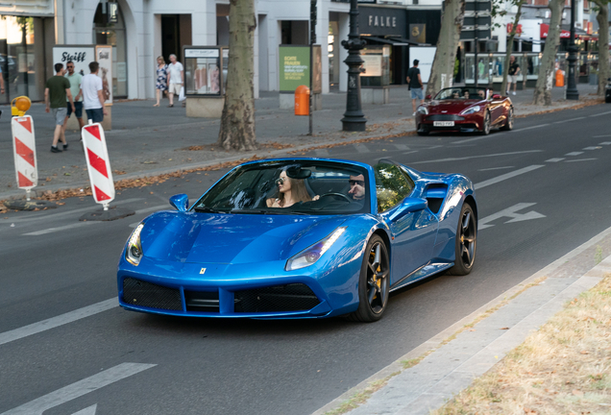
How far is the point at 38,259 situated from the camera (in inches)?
349

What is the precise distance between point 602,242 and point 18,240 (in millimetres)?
6255

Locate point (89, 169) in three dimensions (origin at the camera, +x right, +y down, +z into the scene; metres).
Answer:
(-2.78, -0.49, 11.59)

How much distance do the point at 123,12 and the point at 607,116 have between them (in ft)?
67.7

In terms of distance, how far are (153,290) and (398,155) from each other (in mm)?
13749

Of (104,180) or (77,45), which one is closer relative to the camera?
(104,180)

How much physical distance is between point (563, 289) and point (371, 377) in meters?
2.24

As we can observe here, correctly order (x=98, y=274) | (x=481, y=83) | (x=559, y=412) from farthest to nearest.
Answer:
(x=481, y=83), (x=98, y=274), (x=559, y=412)

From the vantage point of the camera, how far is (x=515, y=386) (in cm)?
432

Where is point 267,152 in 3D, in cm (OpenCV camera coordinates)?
(-82, -119, 1942)

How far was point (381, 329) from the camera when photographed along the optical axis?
19.8ft

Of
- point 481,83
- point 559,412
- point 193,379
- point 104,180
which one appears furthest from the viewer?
point 481,83

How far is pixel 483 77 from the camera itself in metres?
52.7

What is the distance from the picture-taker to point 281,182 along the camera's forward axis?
22.2ft

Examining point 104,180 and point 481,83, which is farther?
point 481,83

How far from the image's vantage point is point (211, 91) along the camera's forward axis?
28.9 m

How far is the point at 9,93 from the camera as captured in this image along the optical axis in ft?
110

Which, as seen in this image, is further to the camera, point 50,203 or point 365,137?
point 365,137

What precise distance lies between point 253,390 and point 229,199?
7.46ft

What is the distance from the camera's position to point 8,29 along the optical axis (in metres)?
33.3

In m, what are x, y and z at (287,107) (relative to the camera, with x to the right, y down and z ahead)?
(-0.67, -3.80, 34.00)

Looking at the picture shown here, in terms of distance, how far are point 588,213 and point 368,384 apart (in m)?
7.12

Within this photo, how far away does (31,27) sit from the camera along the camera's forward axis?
34156 millimetres
